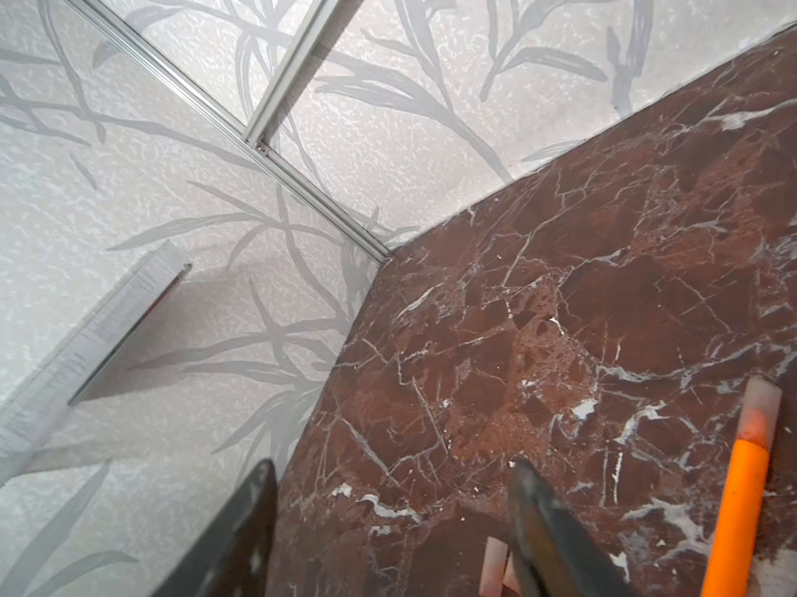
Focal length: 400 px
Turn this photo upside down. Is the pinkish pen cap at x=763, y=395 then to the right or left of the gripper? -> Left
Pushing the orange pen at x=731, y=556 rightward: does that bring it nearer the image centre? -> No
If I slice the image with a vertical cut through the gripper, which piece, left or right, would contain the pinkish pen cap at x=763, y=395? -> Right
